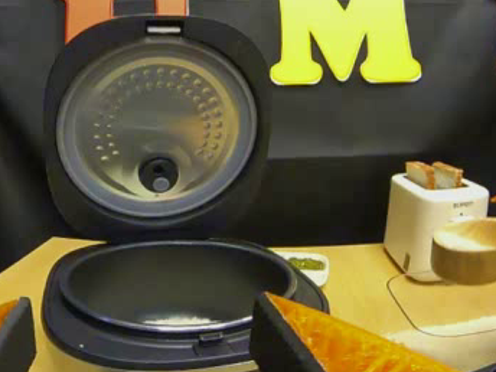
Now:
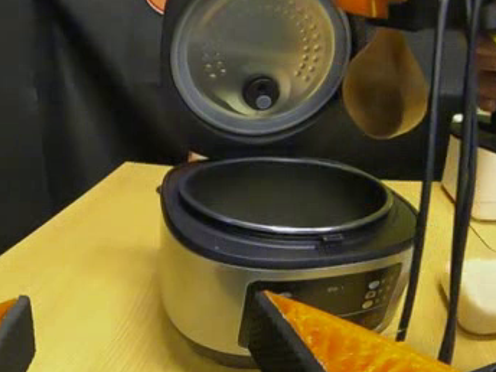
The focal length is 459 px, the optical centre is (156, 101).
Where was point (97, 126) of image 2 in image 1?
[24, 200]
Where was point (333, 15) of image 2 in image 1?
[233, 87]
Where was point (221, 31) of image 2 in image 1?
[110, 110]
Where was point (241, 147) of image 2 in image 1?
[139, 231]
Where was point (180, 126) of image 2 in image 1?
[76, 209]
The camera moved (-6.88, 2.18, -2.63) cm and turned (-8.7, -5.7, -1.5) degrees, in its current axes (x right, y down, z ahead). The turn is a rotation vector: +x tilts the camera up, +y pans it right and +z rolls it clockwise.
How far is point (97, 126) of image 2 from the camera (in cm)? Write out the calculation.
In image 1: (24, 200)
Lens distortion: too large to triangulate
Depth ≈ 111.2 cm
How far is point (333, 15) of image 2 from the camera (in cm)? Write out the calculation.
In image 1: (233, 87)
Lens distortion: too large to triangulate
Depth ≈ 44.4 cm
